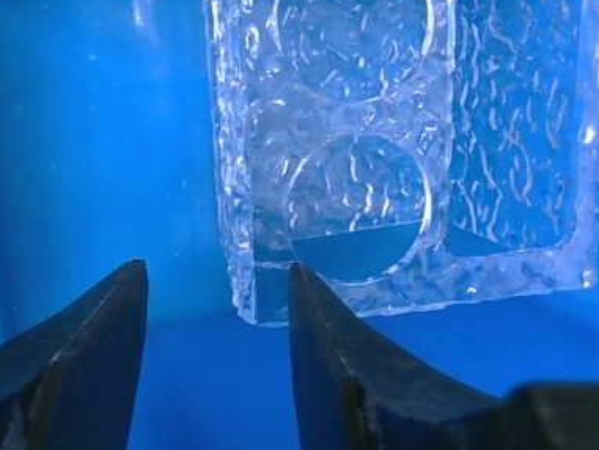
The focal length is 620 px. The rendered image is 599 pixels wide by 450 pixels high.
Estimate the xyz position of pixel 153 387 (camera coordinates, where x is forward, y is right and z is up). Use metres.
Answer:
(0.177, -0.042, -0.047)

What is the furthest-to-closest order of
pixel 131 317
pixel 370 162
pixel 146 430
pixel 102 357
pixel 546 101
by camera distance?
pixel 370 162 → pixel 546 101 → pixel 146 430 → pixel 131 317 → pixel 102 357

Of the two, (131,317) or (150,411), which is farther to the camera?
(150,411)

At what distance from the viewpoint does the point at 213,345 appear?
0.663 feet

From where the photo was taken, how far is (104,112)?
0.198 metres

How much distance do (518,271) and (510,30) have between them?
74 millimetres

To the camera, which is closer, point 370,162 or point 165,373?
point 165,373

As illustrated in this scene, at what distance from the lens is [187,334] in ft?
0.693

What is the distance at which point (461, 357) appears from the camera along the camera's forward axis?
0.195 m

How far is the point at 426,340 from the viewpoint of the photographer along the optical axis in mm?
205

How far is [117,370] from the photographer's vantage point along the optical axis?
0.110 m

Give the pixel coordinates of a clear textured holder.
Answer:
(414, 88)

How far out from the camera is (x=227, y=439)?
15.3 centimetres

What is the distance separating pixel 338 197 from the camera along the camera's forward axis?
0.767 feet

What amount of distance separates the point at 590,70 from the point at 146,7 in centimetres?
13.2

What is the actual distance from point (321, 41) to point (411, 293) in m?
0.096

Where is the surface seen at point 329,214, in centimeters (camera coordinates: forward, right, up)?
(23.4, 1.1, 0.4)

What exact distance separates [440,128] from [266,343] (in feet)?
0.300
